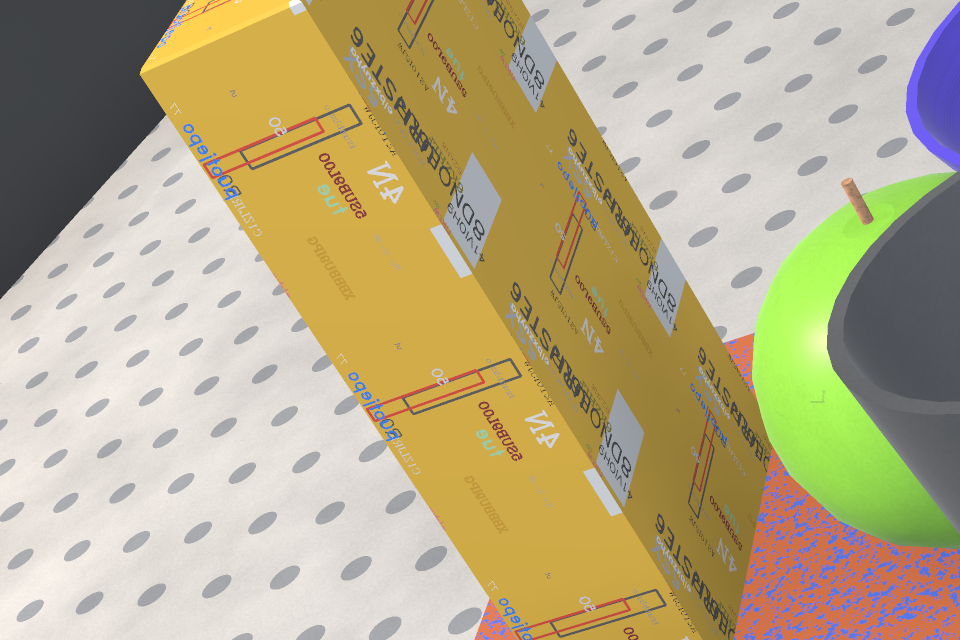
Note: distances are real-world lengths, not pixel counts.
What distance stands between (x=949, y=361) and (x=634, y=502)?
10.7cm

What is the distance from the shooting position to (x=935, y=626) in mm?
535

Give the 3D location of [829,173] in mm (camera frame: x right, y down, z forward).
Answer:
(99, -41, 733)

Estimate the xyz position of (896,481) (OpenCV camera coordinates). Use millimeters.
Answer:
(83, 32, 516)

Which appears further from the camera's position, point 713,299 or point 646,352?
point 713,299

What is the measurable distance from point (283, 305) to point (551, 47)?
147 mm

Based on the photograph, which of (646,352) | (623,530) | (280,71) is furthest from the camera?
(646,352)

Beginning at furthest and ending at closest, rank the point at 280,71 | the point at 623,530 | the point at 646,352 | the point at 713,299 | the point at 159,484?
the point at 159,484
the point at 713,299
the point at 646,352
the point at 623,530
the point at 280,71

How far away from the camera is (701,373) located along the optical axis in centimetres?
60.1

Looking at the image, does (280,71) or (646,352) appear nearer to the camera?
(280,71)

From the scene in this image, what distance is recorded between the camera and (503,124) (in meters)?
0.549

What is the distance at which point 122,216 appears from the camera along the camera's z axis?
1.025 metres

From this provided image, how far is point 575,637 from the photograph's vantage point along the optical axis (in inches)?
22.06

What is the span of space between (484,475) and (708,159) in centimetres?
26.4

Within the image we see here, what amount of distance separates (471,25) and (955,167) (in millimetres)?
136

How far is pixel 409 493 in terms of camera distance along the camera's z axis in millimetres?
706

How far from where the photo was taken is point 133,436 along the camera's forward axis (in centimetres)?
83.8

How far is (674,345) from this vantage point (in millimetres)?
592

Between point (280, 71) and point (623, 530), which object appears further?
point (623, 530)

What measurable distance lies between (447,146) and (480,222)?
17 millimetres

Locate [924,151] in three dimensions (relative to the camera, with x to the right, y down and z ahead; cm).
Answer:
(12.2, -4.6, 71.4)

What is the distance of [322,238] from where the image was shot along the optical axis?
0.516 m

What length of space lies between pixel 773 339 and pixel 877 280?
0.087 meters
